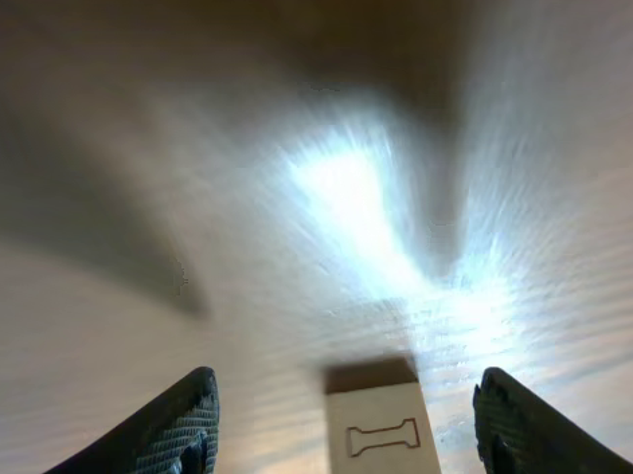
pixel <156, 188> depth (from camera) (metres): 0.07
viewer distance to pixel <596, 238> (metres): 0.09
point-to-point distance pixel <260, 392>–pixel <596, 238> (metres): 0.10
pixel <586, 369> depth value (metres): 0.13
viewer distance to pixel <67, 194> (metres): 0.07
pixel <260, 392> distance from lens (metres): 0.13
